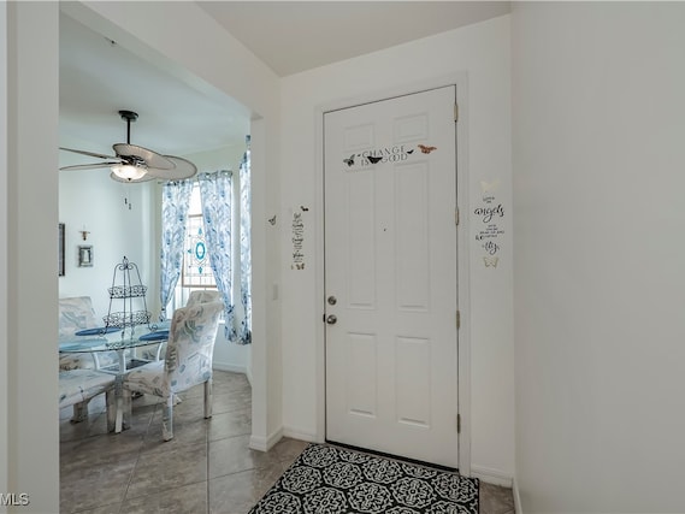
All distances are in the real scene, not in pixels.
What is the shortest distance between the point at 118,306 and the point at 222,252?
5.54ft

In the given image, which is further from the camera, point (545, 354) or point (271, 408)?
point (271, 408)

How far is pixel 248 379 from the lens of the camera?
3.86 metres

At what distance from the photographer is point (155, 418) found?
9.34 ft

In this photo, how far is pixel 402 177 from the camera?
2178mm

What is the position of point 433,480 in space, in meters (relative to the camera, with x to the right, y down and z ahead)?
(0.55, 1.34, 1.95)

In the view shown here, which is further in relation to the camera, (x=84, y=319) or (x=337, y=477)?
(x=84, y=319)

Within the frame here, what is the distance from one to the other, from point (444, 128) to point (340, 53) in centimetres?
92

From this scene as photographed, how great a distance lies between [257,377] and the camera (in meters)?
2.35

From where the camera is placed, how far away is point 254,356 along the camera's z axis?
2347 millimetres

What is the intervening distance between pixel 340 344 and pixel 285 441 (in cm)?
86

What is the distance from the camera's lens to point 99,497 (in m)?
1.83

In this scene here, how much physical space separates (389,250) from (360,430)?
1285mm

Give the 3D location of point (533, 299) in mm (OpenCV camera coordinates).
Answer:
(742, 164, 1279)

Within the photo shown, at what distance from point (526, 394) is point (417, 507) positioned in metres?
0.89

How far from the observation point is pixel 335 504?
68.9 inches

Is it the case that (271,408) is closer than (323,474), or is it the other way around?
(323,474)

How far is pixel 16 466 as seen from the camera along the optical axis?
1.02m

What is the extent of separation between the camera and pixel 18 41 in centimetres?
104

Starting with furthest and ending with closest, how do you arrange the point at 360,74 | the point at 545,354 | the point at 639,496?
the point at 360,74, the point at 545,354, the point at 639,496

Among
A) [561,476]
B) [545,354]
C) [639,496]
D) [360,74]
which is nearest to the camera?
[639,496]

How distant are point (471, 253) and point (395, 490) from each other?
1.45 m

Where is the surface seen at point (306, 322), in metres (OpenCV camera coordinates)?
(-0.28, 0.49, 2.44)
